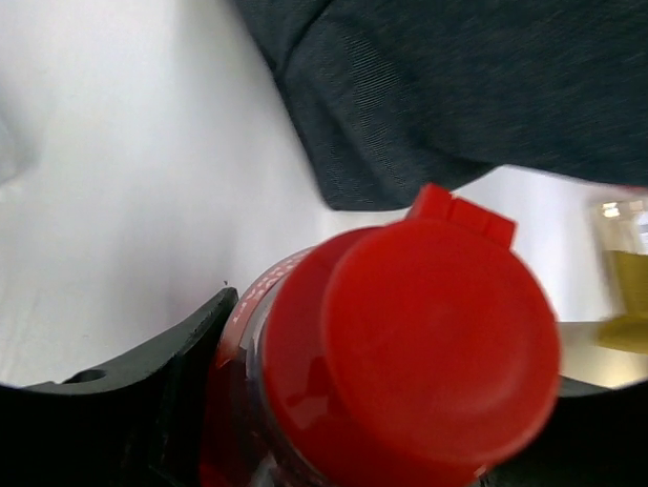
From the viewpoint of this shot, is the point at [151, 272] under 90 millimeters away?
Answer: Nope
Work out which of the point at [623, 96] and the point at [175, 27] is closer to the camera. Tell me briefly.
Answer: That would be the point at [623, 96].
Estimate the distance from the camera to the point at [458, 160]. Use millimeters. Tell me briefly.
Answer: I'd estimate 212 millimeters.
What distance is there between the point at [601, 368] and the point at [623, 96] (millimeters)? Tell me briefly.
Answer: Roughly 196 millimeters.
